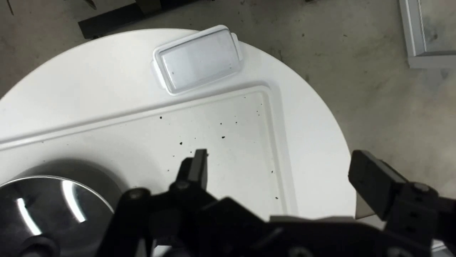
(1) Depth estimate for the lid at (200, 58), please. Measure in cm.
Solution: around 48.0cm
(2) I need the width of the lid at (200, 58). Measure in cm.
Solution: around 9.0cm
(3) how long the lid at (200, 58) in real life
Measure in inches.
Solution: around 6.4in
